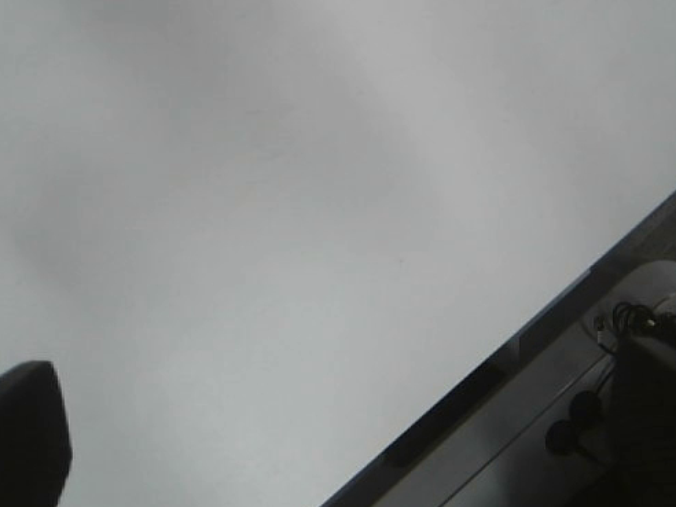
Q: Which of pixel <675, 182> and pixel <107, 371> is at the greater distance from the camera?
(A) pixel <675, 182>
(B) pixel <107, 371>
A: (A) pixel <675, 182>
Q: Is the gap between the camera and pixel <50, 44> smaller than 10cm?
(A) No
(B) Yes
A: (A) No
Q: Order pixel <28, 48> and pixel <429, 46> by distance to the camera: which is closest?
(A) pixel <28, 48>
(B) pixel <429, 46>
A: (A) pixel <28, 48>
